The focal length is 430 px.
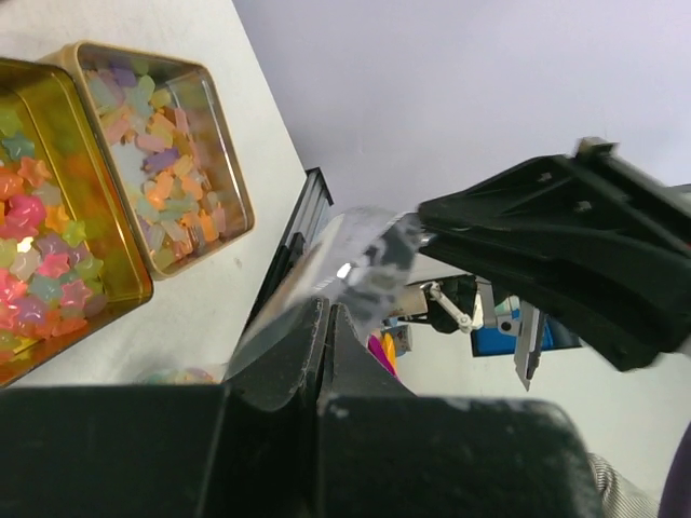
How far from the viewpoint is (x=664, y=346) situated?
18.2cm

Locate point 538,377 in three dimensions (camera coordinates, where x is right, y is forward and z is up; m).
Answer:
(1.236, 2.674, -0.718)

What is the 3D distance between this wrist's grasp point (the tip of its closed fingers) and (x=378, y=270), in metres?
0.05

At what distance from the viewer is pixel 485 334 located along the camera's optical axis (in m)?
2.85

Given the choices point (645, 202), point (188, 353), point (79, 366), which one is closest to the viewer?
point (645, 202)

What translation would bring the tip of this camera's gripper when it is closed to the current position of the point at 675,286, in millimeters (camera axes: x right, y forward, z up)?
(136, 16, 8)

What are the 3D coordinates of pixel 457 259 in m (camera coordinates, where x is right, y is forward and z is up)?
(0.060, 0.222, 0.002)

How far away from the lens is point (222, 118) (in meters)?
0.46

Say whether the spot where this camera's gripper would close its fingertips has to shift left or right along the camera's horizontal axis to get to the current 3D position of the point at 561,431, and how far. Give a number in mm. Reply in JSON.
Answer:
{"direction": "right", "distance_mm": 21}

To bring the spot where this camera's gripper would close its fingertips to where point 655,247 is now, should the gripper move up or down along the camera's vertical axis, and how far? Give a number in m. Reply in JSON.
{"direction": "up", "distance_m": 0.024}

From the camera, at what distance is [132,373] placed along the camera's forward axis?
35.6cm

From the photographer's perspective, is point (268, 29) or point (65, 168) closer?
point (65, 168)

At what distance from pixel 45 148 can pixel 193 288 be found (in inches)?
7.58

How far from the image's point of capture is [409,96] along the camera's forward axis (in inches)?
29.77

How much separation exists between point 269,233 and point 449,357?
7.982 ft

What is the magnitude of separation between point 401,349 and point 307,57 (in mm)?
699

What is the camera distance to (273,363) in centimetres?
9.0

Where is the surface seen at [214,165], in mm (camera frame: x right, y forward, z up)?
(-146, 478, 111)

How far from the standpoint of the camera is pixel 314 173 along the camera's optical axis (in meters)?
0.87

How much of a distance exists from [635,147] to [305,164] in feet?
2.03

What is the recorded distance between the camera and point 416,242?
0.687 feet

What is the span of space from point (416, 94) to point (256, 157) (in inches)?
12.48

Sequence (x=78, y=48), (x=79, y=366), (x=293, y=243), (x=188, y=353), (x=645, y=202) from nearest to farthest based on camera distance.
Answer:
(x=645, y=202) < (x=78, y=48) < (x=79, y=366) < (x=188, y=353) < (x=293, y=243)

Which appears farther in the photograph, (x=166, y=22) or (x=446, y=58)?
(x=446, y=58)

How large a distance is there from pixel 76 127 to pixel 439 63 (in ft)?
1.94

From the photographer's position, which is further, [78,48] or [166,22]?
[166,22]

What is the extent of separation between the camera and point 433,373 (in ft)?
9.15
